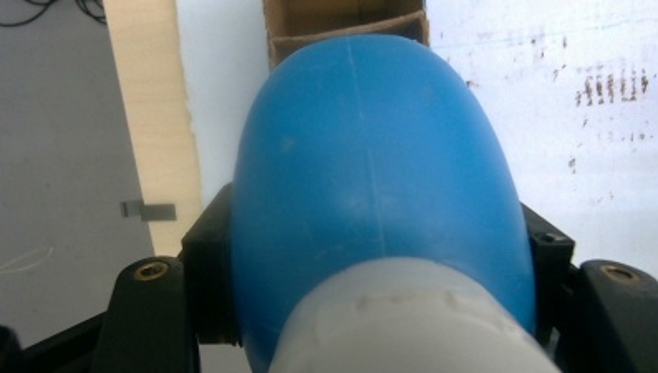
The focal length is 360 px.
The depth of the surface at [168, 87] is 40.7 cm.
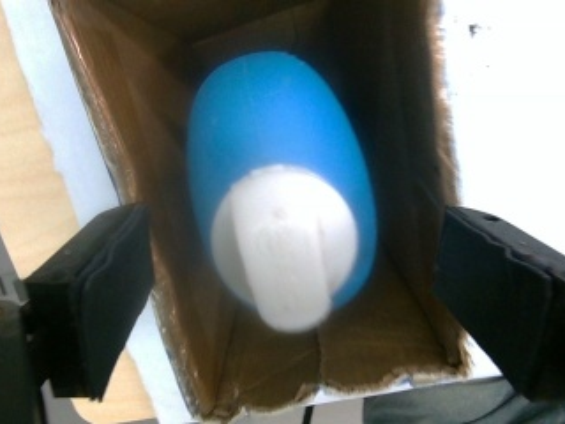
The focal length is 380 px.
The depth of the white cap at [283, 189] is 9.5 cm.
